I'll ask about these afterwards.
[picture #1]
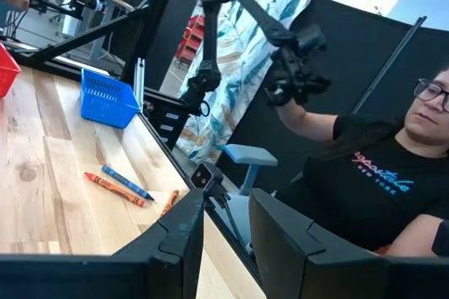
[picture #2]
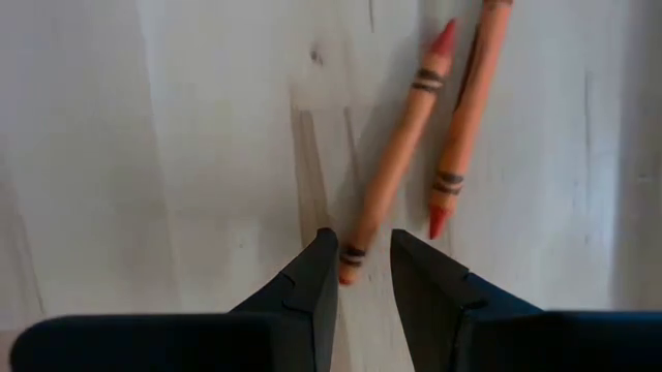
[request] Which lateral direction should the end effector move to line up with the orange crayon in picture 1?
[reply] Left.
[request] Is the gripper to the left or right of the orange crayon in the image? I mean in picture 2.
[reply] Left.
